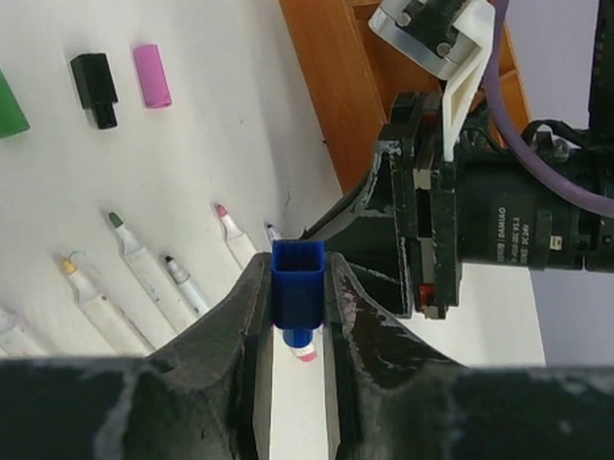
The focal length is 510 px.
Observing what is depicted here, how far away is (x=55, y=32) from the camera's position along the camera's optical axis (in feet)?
0.726

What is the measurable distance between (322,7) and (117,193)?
17.1 centimetres

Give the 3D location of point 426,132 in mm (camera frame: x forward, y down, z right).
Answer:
(230, -44, 54)

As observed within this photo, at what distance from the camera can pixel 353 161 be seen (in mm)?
343

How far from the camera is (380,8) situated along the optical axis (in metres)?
0.195

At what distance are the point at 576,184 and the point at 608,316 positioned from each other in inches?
19.23

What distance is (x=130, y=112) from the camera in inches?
9.69

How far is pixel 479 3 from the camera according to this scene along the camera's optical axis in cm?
18.2

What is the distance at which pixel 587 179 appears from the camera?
0.714 feet

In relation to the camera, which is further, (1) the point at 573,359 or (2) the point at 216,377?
(1) the point at 573,359

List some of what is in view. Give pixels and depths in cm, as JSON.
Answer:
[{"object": "pink cap", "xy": [151, 76], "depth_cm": 24.8}, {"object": "blue cap", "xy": [299, 284], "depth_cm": 12.6}]

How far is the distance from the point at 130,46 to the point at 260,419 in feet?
0.713

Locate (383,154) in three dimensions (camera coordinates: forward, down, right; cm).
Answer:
(22.0, -3.3, 3.3)

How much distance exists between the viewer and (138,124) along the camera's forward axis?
24.9cm

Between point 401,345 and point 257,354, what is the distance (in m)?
0.023

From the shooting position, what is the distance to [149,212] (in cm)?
25.0

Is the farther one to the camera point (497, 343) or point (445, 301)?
point (497, 343)

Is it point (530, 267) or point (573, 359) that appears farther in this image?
point (573, 359)
